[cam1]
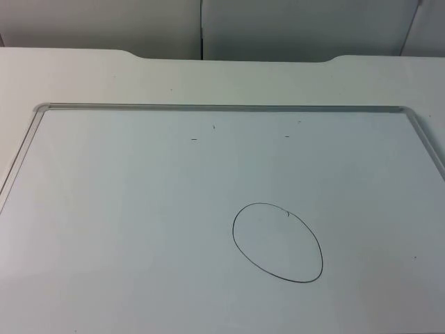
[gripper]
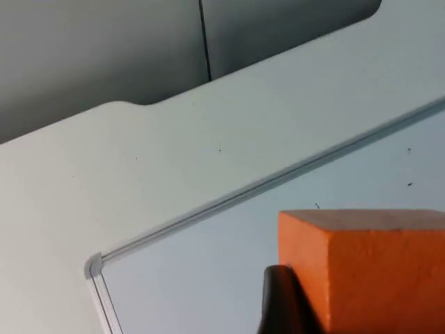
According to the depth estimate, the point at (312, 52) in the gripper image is 58.9 cm from the camera.
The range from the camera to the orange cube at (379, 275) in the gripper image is 8.9 cm.
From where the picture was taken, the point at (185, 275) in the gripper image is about 48.0 cm away.
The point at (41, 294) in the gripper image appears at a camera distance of 48.4 cm.
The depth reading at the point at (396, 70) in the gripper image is 57.1 cm.
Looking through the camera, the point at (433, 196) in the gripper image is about 49.8 cm away.
